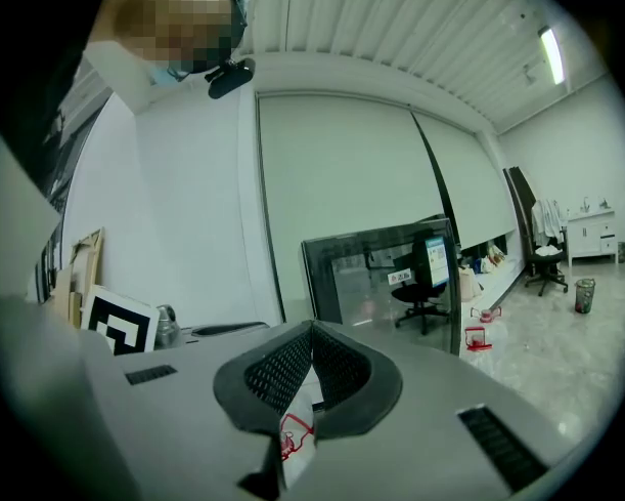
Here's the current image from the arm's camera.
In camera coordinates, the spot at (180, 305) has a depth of 0.731m.
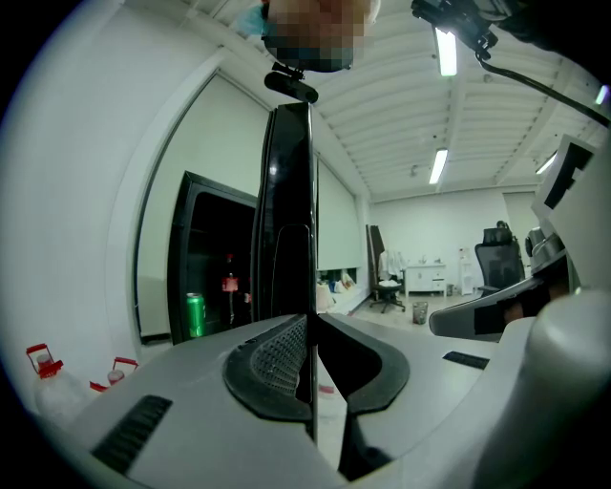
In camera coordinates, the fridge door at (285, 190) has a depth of 0.118m.
